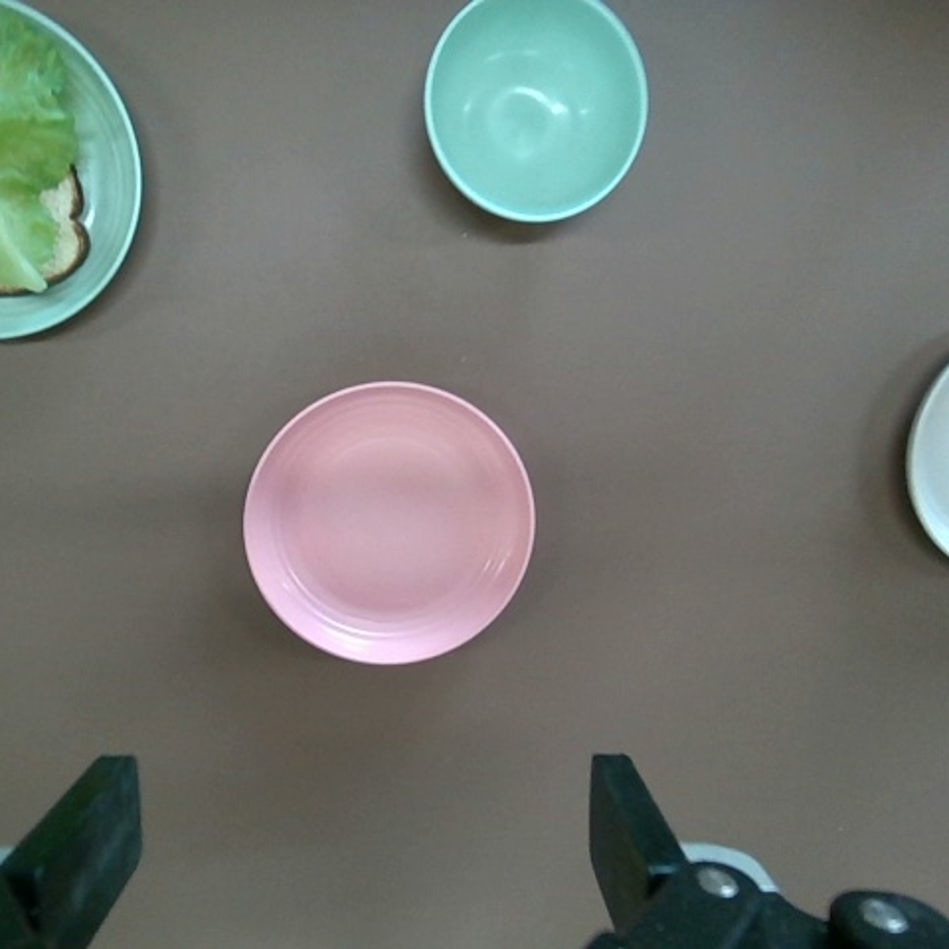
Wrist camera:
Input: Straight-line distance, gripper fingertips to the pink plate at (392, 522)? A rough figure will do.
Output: 38 cm
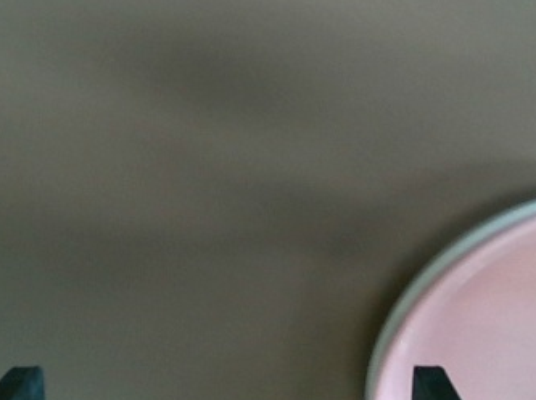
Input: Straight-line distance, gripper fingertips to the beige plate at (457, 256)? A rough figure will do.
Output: 15 cm
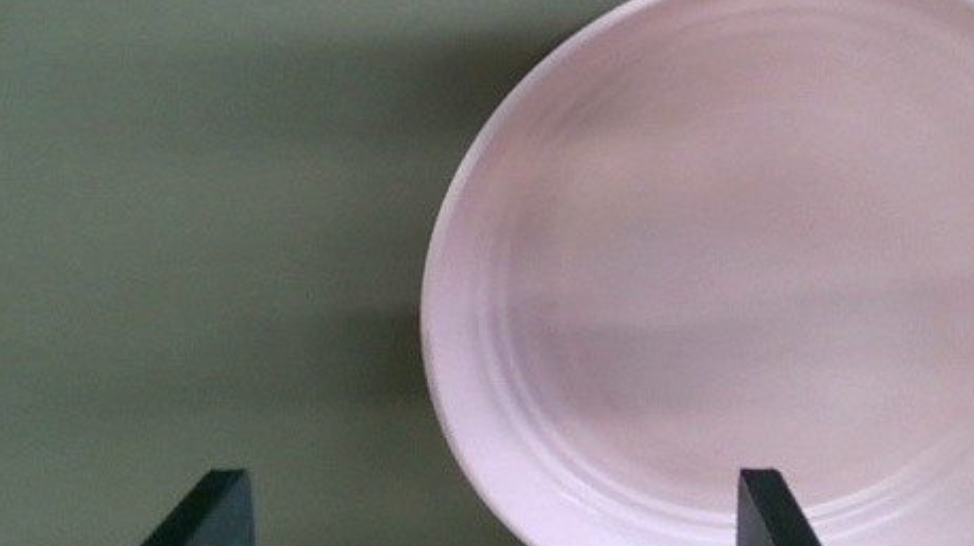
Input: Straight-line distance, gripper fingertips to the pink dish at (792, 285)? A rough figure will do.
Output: 12 cm
